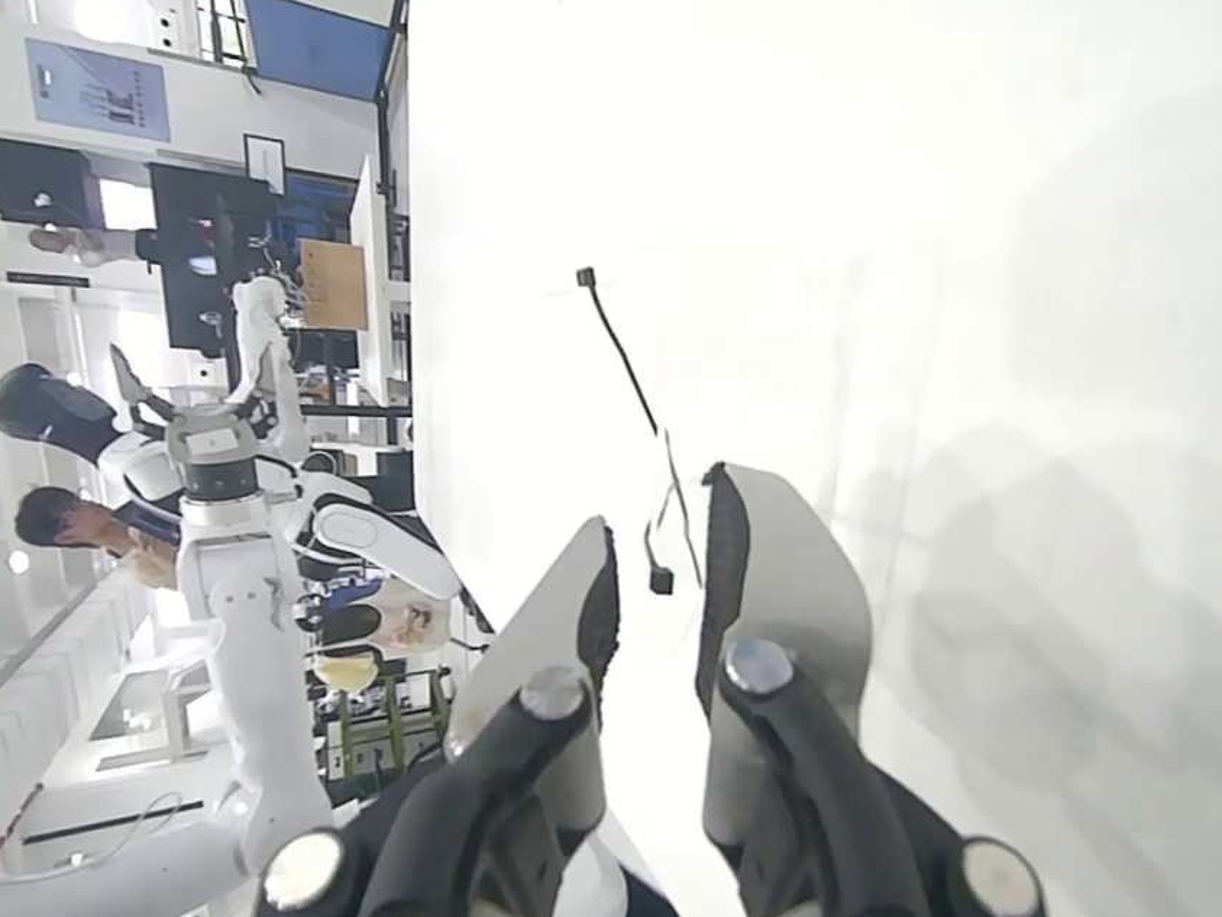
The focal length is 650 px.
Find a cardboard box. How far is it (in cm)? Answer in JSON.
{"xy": [330, 265], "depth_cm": 171.4}
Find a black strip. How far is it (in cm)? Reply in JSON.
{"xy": [60, 835], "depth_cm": 370.2}
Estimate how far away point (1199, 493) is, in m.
0.085
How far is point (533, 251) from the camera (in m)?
0.366
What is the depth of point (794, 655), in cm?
9.2
